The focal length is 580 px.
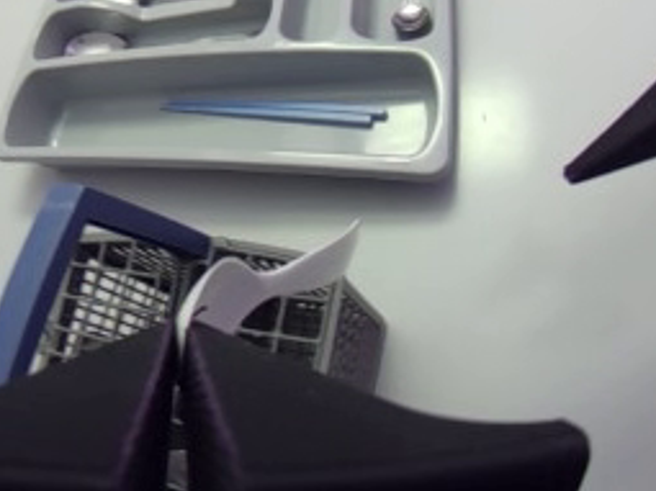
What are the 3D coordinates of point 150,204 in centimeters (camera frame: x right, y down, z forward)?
(-13.3, -3.1, 42.5)

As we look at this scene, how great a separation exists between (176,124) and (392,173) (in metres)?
0.191

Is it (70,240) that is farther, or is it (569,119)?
(569,119)

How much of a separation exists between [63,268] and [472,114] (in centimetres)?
28.4

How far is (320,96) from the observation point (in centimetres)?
40.3

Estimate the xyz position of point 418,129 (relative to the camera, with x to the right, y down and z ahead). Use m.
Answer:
(0.061, -0.074, 0.377)

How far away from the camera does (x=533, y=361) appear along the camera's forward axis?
0.319m

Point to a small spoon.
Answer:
[410,14]

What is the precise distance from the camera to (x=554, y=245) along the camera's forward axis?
0.334 meters

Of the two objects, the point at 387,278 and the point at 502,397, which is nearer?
the point at 502,397

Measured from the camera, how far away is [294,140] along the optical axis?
1.319 feet

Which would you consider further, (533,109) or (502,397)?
(533,109)

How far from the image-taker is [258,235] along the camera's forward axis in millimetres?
391

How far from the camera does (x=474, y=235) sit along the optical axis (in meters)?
0.350

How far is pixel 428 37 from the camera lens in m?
0.359

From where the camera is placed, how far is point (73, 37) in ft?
1.545

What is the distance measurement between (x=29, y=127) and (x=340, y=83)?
0.269 m

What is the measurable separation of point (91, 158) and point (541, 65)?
12.68 inches
